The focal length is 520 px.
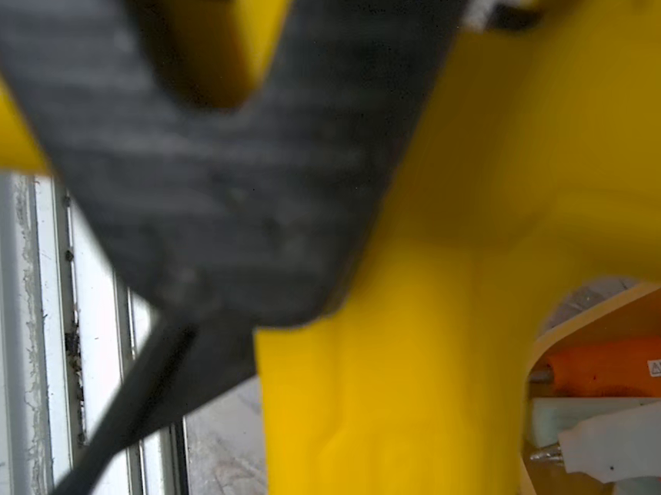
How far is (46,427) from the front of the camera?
11.79 inches

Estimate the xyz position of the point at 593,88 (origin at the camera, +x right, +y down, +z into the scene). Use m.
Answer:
(0.024, -0.013, 0.045)

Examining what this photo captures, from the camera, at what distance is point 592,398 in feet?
0.88

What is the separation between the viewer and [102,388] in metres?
0.30

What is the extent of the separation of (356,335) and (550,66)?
0.095 feet

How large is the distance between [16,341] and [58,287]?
1.37 inches

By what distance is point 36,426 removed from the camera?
29.9cm

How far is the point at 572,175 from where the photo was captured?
0.150ft

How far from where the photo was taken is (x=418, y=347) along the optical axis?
5.0 centimetres

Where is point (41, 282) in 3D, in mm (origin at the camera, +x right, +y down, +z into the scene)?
(-160, 21, 317)

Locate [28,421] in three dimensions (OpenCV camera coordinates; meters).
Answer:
(-0.163, 0.091, 0.301)

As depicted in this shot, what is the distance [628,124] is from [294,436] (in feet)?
0.14

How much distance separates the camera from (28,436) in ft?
0.98

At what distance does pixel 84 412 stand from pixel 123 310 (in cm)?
5.7

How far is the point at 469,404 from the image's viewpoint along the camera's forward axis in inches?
2.03

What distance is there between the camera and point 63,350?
31.0cm
